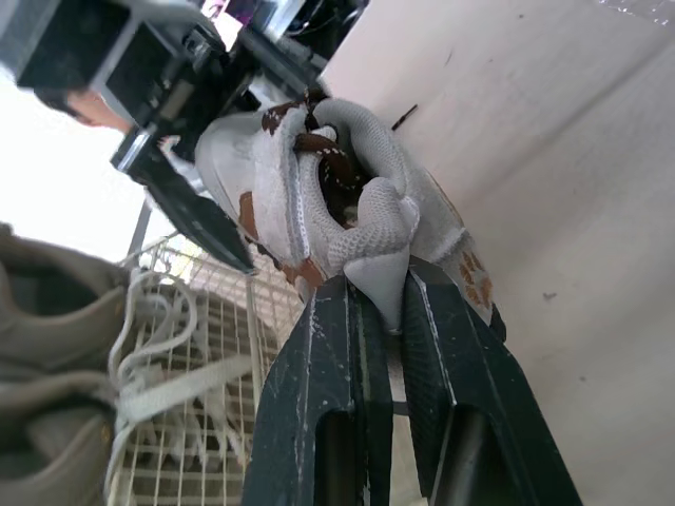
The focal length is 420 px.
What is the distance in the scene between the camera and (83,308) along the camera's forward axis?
0.25 metres

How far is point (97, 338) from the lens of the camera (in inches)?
9.23

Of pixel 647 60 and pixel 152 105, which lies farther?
pixel 647 60

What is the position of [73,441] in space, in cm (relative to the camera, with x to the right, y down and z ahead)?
(-12.3, 8.7, 19.2)

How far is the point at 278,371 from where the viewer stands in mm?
65

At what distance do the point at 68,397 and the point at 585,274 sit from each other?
277 millimetres

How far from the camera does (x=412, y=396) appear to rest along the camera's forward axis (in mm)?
72

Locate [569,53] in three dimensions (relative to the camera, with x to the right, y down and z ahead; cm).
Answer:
(16.2, -14.1, 29.4)

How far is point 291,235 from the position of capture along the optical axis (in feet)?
0.34

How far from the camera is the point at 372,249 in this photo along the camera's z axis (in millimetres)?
78

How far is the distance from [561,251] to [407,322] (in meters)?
0.20

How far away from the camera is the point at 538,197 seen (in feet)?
0.89

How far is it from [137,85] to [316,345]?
14.6cm

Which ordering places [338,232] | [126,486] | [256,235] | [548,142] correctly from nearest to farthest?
[338,232] → [256,235] → [126,486] → [548,142]

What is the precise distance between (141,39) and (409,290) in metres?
0.15

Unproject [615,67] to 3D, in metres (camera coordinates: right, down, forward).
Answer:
(0.172, -0.115, 0.260)

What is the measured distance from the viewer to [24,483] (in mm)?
170

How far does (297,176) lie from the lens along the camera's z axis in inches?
4.21

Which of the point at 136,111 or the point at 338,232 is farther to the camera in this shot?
the point at 136,111

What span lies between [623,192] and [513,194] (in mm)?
71

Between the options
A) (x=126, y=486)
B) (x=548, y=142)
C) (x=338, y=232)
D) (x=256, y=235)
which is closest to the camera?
(x=338, y=232)

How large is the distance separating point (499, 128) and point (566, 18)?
9.1 centimetres

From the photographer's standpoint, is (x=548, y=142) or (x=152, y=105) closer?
(x=152, y=105)
